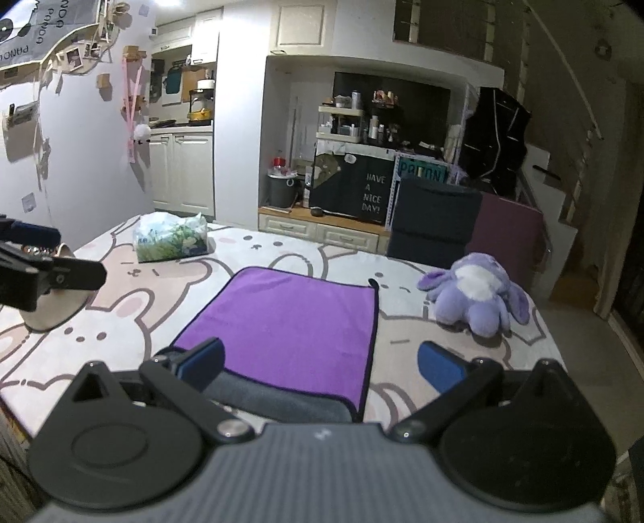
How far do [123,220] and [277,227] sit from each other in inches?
55.69

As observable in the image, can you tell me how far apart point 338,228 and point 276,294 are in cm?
178.7

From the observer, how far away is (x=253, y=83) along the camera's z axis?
6.142ft

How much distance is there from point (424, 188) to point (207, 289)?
993mm

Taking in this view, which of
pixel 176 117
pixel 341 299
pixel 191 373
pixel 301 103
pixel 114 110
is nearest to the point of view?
pixel 191 373

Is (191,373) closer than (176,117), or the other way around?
(191,373)

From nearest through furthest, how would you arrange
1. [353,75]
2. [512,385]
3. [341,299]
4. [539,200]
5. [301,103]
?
[512,385], [341,299], [539,200], [353,75], [301,103]

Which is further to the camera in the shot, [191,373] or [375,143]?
[375,143]

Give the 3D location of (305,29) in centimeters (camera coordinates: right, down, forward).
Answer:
(-11.5, -168.8, 156.8)

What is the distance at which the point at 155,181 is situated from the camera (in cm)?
252.9

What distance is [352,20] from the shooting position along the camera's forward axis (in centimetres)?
146.5

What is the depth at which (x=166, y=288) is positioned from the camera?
0.540m

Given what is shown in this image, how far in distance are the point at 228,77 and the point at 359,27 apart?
1.054 metres

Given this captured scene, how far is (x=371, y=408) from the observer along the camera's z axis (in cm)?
36.4

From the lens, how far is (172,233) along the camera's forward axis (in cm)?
60.9

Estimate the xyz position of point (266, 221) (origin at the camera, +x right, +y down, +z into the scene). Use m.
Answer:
(-0.459, -0.422, 2.426)

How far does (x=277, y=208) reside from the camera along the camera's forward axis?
2.400 metres

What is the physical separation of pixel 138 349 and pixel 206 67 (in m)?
2.735

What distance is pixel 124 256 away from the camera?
2.051 ft

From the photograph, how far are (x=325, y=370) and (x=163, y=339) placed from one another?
0.262 m

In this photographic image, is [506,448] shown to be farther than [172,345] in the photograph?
No

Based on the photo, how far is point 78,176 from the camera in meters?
0.805

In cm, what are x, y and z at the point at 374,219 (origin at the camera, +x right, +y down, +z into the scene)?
(40.5, -40.9, 226.7)
